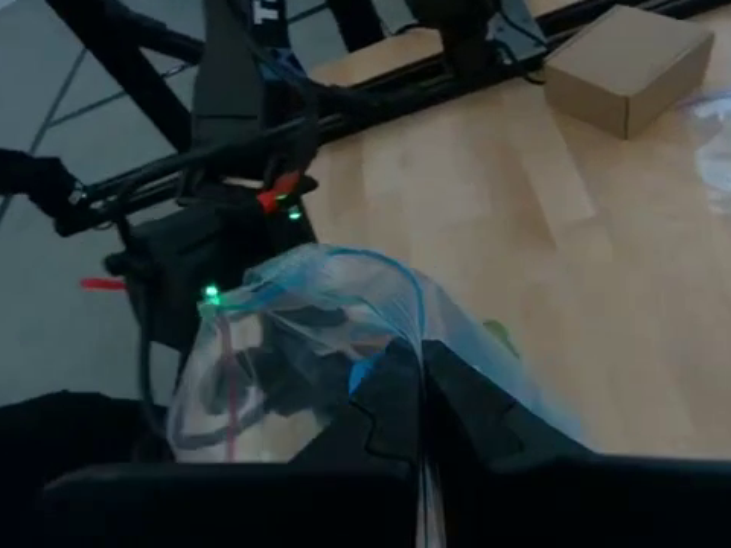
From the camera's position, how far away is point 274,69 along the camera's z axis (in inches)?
11.42

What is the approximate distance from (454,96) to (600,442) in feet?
1.380

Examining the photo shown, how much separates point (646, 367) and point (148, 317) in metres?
0.340

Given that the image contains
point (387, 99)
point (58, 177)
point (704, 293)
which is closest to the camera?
point (704, 293)

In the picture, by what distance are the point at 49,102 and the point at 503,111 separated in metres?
3.170

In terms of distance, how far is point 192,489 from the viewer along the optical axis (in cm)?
3.6

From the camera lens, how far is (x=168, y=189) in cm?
68.8

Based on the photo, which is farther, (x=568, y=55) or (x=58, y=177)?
(x=58, y=177)

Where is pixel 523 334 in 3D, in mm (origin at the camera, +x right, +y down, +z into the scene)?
(129, 49, 404)

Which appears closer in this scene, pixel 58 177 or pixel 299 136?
pixel 299 136

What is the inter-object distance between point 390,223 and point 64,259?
1.880 m

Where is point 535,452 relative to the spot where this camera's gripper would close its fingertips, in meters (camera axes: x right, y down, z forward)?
(0.010, 0.002, -0.051)

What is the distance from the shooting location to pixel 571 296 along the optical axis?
40.7 centimetres

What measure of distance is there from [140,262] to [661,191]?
41.8 cm

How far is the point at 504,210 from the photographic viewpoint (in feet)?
1.568

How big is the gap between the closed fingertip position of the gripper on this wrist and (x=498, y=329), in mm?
321

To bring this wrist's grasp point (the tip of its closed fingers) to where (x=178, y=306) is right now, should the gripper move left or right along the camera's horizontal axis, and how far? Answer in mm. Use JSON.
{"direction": "left", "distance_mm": 113}

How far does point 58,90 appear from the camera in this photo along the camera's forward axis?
2918 mm

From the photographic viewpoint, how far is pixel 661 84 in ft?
1.464

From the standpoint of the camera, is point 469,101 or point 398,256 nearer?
point 398,256

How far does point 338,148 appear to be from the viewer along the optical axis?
623mm

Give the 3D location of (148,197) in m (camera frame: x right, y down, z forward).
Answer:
(-0.306, -0.109, 0.696)

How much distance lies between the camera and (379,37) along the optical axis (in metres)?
0.935

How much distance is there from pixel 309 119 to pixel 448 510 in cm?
26.8

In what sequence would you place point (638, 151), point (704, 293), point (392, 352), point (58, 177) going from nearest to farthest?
1. point (392, 352)
2. point (704, 293)
3. point (638, 151)
4. point (58, 177)

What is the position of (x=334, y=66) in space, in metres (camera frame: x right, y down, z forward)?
(-0.046, -0.305, 0.725)

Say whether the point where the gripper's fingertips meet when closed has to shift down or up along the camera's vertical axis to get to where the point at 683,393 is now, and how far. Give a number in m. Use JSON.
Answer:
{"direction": "down", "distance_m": 0.064}
